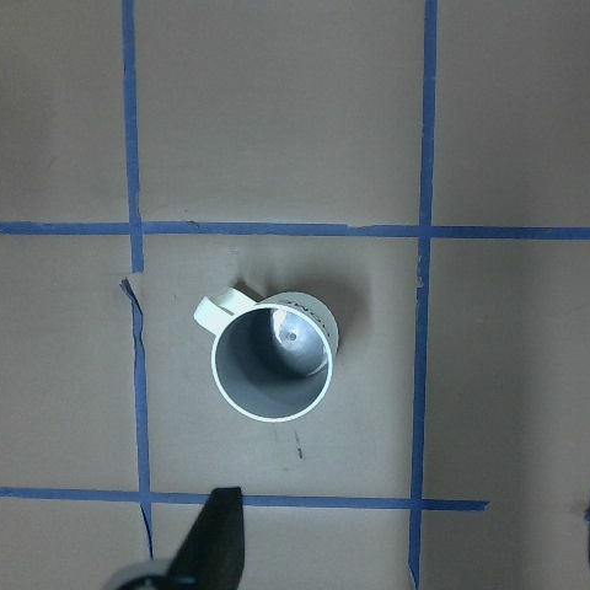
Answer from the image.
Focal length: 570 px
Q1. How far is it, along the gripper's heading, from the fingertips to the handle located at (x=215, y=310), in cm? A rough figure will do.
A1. 25 cm

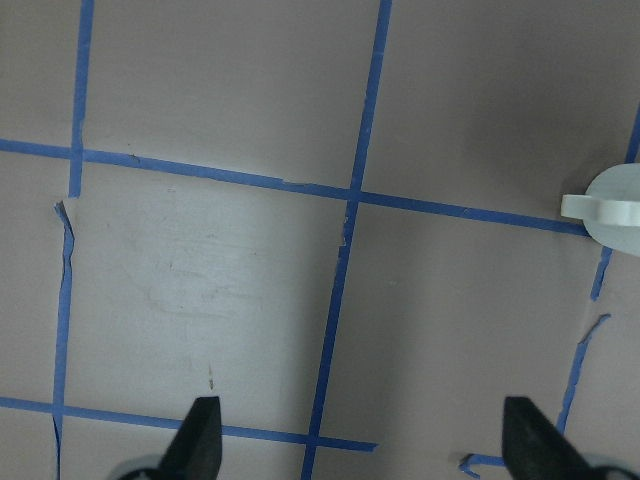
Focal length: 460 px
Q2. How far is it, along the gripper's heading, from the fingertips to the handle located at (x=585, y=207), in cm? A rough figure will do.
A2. 22 cm

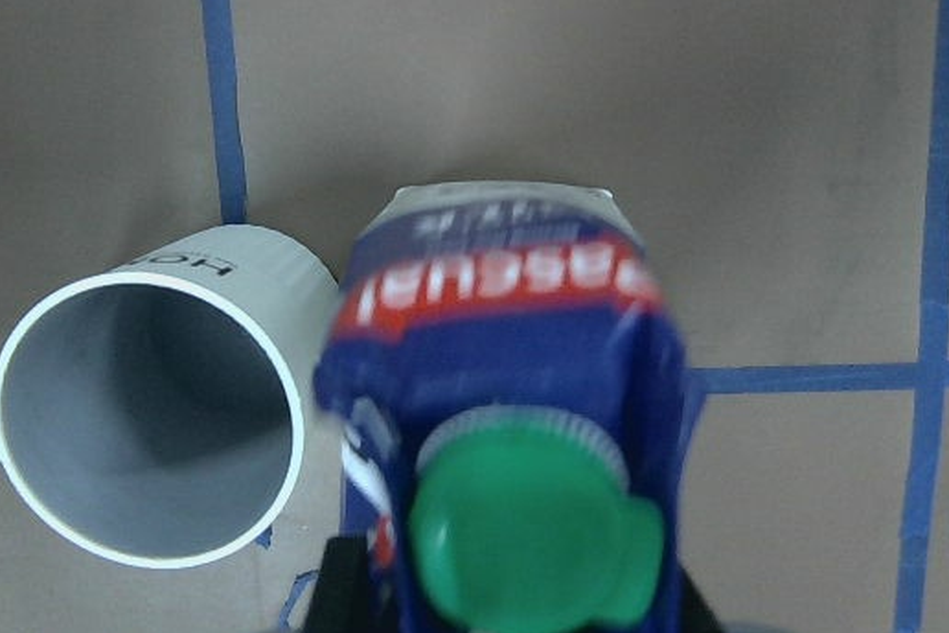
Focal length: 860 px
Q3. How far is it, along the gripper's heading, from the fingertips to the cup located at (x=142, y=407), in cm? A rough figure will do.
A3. 14 cm

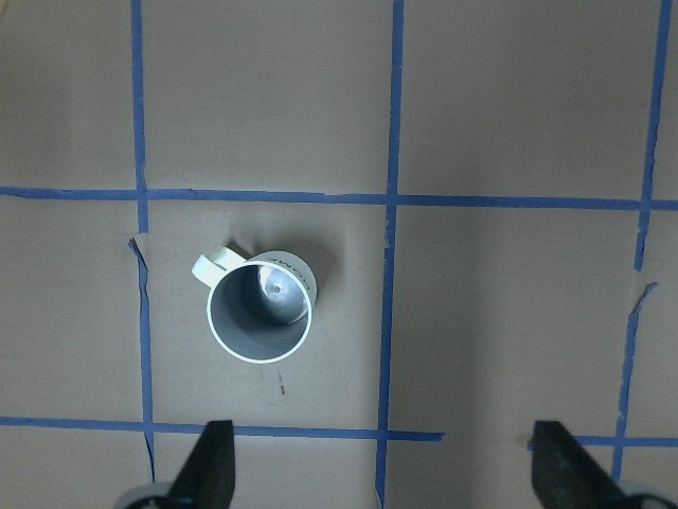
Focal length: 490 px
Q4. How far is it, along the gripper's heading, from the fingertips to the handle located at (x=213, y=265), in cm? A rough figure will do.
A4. 25 cm

